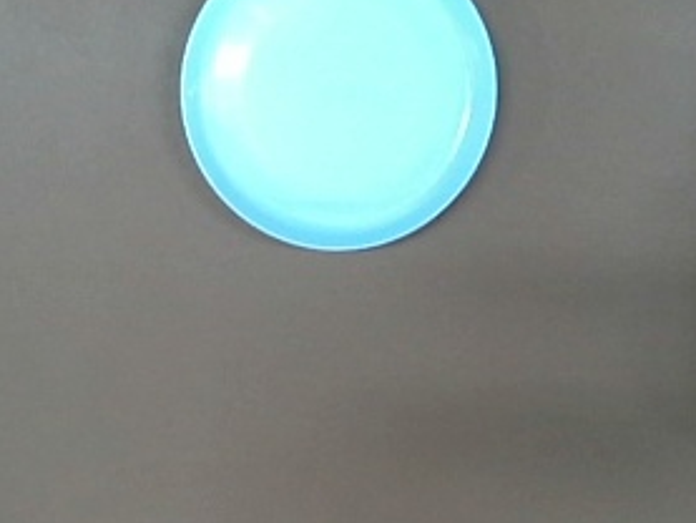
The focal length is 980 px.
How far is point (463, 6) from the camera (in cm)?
56.5
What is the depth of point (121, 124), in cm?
59.1
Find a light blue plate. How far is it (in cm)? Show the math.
Pixel: (342, 59)
Endpoints: (182, 90), (496, 90)
Size in the image = 496 − 182 = 314 px
True size ≈ 18.5 cm
Distance = focal length × true size ÷ size in the image = 980 × 18.5 ÷ 314 = 57.7 cm
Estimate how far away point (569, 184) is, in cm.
59.7
